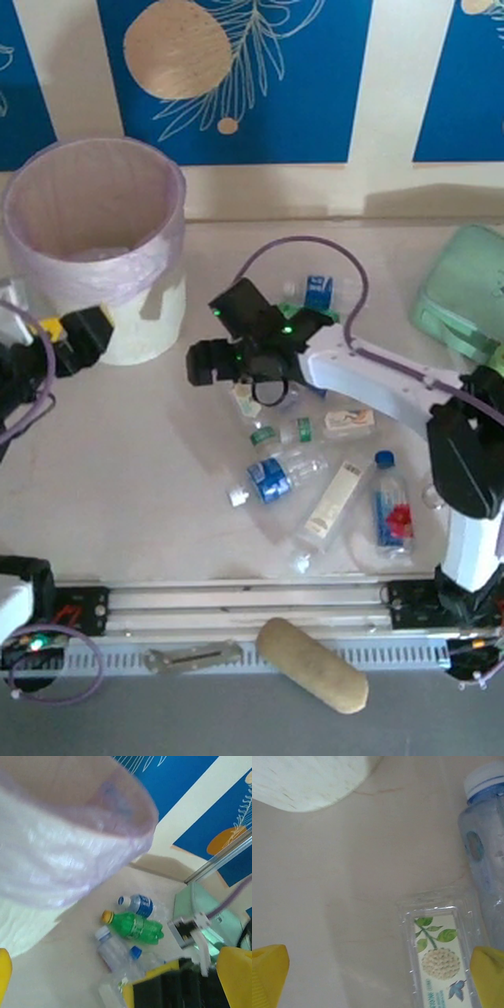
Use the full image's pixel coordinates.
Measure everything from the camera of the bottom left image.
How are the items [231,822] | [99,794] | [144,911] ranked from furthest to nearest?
1. [231,822]
2. [144,911]
3. [99,794]

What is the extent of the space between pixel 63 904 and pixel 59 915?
59 mm

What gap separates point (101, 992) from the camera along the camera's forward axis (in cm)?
39.3

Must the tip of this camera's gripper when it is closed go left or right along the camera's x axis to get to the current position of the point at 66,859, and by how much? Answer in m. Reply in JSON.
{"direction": "left", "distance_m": 0.038}

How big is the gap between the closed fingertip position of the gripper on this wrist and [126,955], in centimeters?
35.0

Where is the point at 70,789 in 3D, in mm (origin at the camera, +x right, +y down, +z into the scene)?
(-94, -156, 340)

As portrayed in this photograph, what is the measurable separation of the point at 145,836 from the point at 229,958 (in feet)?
0.420

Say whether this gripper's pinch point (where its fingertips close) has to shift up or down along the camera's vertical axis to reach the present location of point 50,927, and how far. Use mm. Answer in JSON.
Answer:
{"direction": "down", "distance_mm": 32}

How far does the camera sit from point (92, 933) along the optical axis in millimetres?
464

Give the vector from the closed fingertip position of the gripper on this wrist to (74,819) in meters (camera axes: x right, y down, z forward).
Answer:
(-0.028, -0.075, 0.039)

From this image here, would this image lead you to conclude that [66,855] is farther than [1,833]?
Yes

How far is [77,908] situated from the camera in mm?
481

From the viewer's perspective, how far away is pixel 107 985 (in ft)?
1.344

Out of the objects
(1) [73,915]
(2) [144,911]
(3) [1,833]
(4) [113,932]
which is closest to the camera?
(3) [1,833]

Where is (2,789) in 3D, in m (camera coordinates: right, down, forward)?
(-0.066, -0.049, 0.104)

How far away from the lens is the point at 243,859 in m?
0.868

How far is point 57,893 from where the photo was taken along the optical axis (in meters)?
0.180

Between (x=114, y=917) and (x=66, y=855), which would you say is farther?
(x=114, y=917)

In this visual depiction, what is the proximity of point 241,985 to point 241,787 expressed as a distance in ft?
2.433

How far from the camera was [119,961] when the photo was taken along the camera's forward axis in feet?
1.341

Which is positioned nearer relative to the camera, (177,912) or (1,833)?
(1,833)

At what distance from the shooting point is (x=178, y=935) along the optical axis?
0.272 metres

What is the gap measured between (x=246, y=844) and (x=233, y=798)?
245 millimetres

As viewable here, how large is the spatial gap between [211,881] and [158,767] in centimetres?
59.3

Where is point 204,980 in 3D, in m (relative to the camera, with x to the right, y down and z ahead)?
(0.093, 0.118, 0.251)

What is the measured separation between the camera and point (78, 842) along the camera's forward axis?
14.2 centimetres

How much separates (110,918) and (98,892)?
10.5 cm
